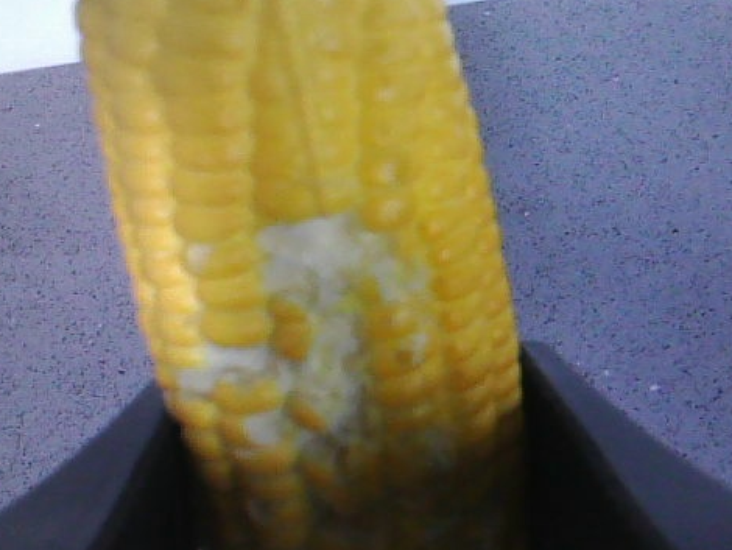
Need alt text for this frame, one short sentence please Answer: A yellow corn cob seen close up over a speckled grey surface.
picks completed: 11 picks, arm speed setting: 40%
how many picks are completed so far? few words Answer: 11 picks
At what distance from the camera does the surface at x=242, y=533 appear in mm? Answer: 100 millimeters
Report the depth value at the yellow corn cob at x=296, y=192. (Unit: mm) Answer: 86 millimeters
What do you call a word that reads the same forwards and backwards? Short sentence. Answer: It's called a palindrome.
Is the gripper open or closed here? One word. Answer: Open
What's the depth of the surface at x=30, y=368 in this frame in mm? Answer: 457 millimeters
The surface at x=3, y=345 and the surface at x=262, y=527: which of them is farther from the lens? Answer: the surface at x=3, y=345
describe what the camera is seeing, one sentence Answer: A slightly blurry close-up of a yellow corn cob with some whitish patches, in front of a speckled grey surface, with dark blurred gripper parts at the lower edges.
